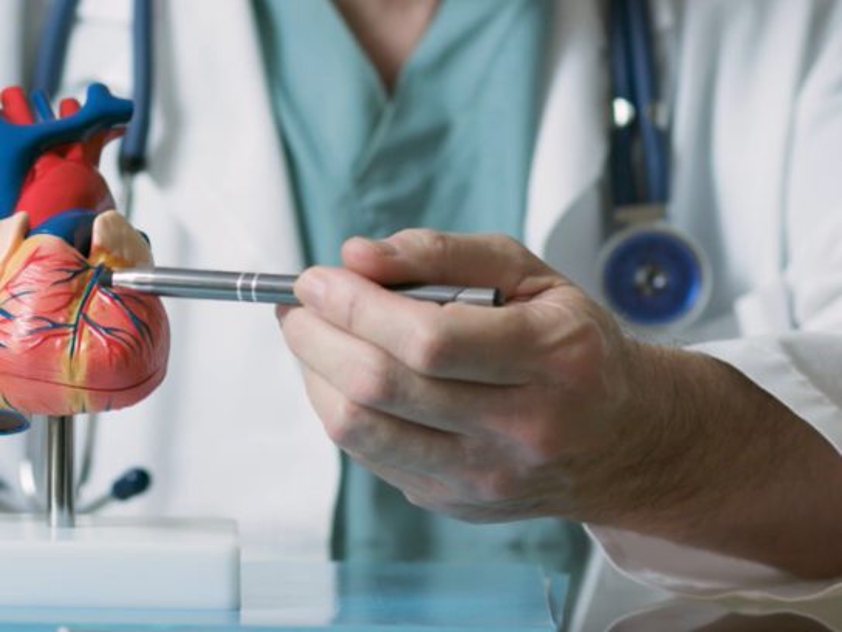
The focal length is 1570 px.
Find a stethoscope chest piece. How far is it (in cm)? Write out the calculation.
Position in the image: (655, 278)
Endpoints: (602, 250), (706, 304)
Span in pixels = sqrt((706 - 602)^2 + (304 - 250)^2) = 117 px
Physical span ≈ 5.3 cm
Depth = focal length * physical span / span in pixels = 1570 * 5.3 / 117 = 71.1 cm
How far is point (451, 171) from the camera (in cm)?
74.4
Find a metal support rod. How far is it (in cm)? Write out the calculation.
Position in the image: (59, 473)
Endpoints: (59, 417), (61, 527)
Span in pixels = sqrt((61 - 59)^2 + (527 - 417)^2) = 110 px
Physical span ≈ 3.6 cm
Depth = focal length * physical span / span in pixels = 1570 * 3.6 / 110 = 51.4 cm
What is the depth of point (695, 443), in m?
0.551
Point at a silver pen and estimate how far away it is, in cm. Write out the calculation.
Position in the image: (263, 287)
Endpoints: (99, 278), (502, 299)
Span in pixels = sqrt((502 - 99)^2 + (299 - 278)^2) = 404 px
Physical span ≈ 11.7 cm
Depth = focal length * physical span / span in pixels = 1570 * 11.7 / 404 = 45.5 cm
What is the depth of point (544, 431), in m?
0.460
